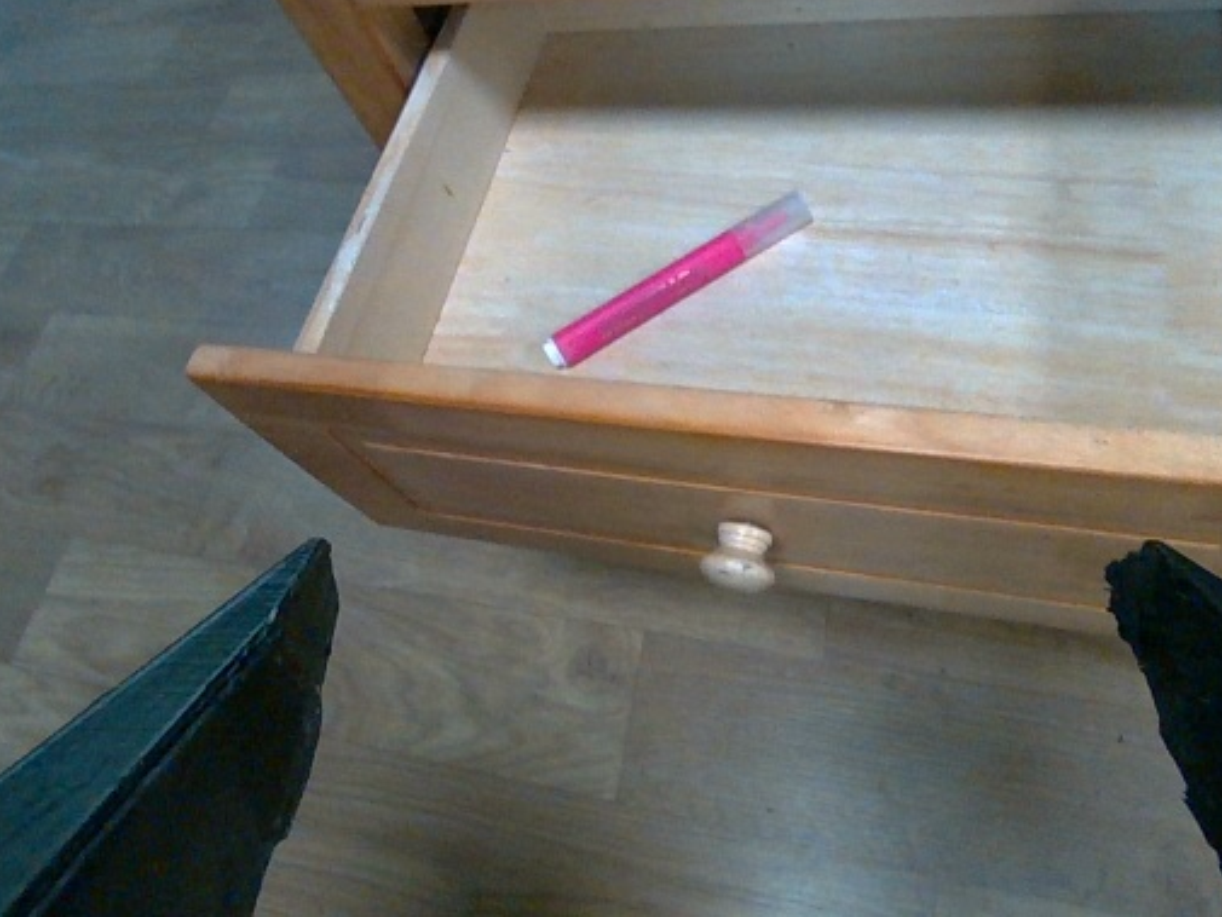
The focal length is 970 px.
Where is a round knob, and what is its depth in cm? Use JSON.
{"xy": [741, 555], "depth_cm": 31.3}
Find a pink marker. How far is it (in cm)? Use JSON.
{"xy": [673, 279], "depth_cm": 40.7}
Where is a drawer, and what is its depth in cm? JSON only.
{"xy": [826, 436], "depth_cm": 25.5}
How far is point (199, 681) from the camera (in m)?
0.075
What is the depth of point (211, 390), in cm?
32.3
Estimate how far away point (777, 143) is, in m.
0.441
